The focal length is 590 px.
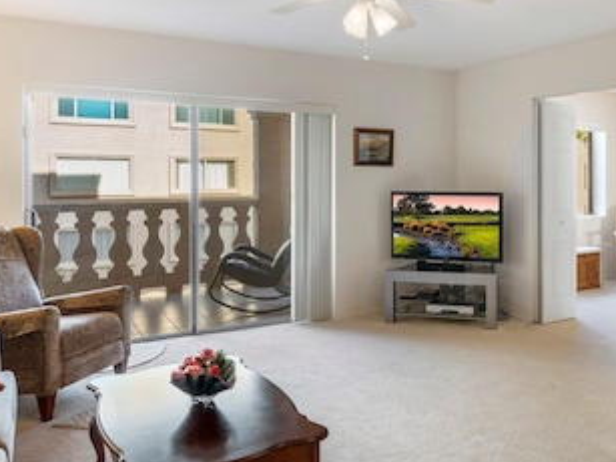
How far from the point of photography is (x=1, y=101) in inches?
176

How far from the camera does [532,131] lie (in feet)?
16.0

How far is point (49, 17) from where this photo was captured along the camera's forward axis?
439cm

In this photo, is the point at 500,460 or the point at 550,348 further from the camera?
the point at 550,348

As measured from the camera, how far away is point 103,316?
3.85 metres

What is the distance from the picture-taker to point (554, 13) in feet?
11.7

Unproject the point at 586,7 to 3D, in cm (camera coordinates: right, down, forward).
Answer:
(176, -142, 340)

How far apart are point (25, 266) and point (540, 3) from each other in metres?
3.55

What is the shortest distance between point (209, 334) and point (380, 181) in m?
1.99

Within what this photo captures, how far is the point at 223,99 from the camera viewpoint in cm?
501

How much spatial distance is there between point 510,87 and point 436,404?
3061 millimetres

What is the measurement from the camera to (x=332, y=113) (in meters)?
5.33

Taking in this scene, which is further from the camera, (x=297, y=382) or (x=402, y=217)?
(x=402, y=217)

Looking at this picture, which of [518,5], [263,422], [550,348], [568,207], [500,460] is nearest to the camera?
[263,422]

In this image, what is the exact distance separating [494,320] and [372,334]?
3.45 ft

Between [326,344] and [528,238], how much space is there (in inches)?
78.3

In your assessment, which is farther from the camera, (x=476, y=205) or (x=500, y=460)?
(x=476, y=205)

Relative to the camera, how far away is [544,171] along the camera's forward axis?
4.92 meters

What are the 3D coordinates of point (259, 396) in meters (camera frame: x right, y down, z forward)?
(-0.17, 0.66, 2.53)

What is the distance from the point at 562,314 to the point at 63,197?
14.6ft

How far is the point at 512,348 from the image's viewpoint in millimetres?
4343

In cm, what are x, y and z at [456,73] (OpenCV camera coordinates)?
(152, -161, 577)

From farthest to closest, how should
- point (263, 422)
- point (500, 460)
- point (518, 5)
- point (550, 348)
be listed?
point (550, 348)
point (518, 5)
point (500, 460)
point (263, 422)
